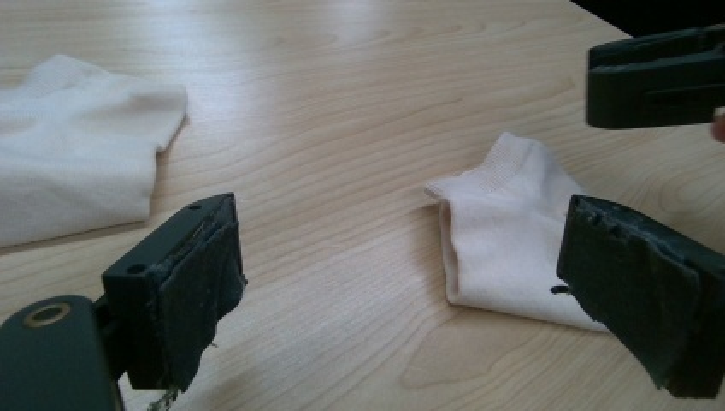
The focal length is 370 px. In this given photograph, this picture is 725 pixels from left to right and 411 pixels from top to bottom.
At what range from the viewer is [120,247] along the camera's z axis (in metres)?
0.135

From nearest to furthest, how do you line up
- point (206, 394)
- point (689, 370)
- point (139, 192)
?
point (689, 370), point (206, 394), point (139, 192)

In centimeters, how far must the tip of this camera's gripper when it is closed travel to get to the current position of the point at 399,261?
4.7

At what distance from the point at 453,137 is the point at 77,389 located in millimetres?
211

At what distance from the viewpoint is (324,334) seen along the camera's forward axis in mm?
131

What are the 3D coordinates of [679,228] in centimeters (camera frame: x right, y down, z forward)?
(18.6, 1.3, 21.5)

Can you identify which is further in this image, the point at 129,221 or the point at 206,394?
the point at 129,221

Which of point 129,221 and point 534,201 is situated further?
point 534,201

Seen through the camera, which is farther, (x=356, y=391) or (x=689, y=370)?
(x=356, y=391)

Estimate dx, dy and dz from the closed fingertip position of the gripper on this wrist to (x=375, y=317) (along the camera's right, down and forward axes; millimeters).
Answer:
(-5, 34, 26)

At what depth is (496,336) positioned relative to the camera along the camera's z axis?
0.475 ft

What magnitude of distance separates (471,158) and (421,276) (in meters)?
0.091

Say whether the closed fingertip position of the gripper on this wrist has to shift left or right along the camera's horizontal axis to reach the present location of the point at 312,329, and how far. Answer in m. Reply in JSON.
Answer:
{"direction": "left", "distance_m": 0.027}

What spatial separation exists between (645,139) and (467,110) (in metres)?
0.148

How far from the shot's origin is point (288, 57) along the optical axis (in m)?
0.244

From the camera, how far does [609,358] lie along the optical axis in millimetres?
149

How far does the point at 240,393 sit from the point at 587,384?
126mm

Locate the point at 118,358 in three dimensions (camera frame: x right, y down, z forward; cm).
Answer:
(-4.1, 2.6, 6.2)

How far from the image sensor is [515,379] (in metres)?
0.135

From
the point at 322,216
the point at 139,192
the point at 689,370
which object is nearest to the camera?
the point at 689,370

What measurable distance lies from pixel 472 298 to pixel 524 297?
0.069 ft

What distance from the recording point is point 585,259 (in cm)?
8.7

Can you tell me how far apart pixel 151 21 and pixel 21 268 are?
0.180m

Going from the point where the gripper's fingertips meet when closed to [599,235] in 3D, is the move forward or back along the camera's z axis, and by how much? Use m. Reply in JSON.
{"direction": "back", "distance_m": 0.032}

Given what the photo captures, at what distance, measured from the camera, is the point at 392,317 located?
14.1 cm

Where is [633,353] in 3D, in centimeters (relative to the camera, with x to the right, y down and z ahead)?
(5.5, 3.0, 7.5)

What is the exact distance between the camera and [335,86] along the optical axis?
0.233 m
